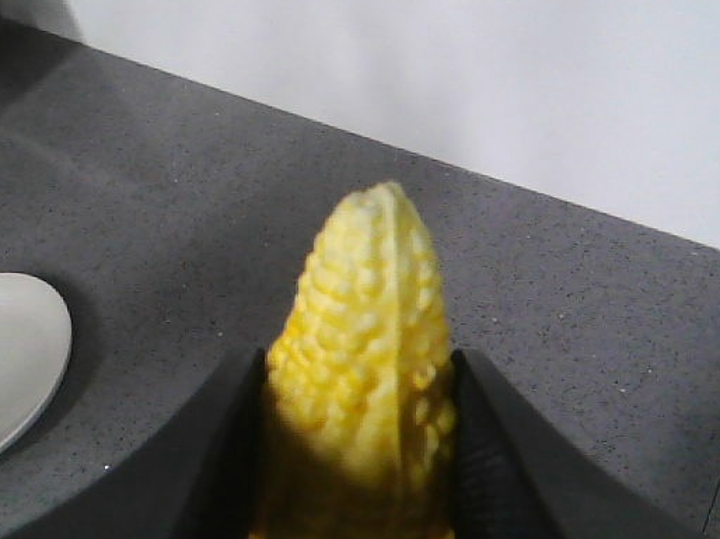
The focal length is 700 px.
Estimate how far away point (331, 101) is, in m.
0.718
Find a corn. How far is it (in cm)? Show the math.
Location: (357, 406)
Opposite edges: (266, 383), (450, 383)
Span in pixels = 450 - 266 = 184 px
Real span ≈ 2.9 cm
Depth = focal length × real span / span in pixels = 700 × 2.9 / 184 = 11.0 cm
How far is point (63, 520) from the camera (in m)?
0.069
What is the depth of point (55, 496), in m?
0.529
